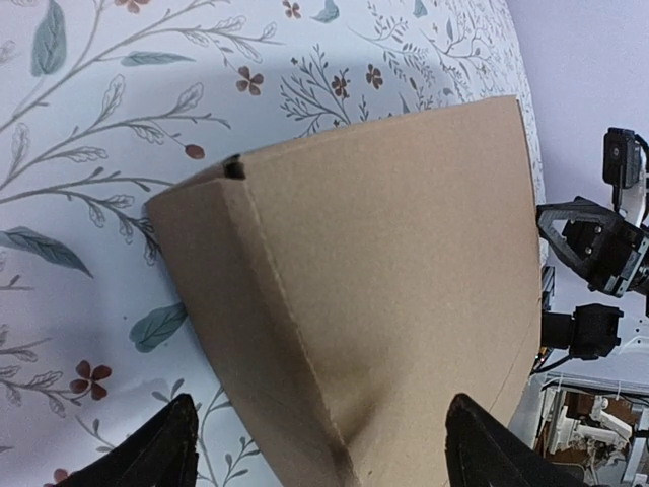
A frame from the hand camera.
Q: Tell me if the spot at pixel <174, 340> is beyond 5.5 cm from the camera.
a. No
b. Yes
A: b
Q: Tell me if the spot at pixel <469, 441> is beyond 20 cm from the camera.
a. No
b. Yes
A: a
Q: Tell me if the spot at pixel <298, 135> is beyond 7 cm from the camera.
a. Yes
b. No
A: a
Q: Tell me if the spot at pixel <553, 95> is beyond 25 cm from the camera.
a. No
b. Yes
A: b
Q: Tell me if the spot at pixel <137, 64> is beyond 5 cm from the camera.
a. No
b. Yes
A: b
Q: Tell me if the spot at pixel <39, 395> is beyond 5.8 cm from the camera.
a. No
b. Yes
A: b
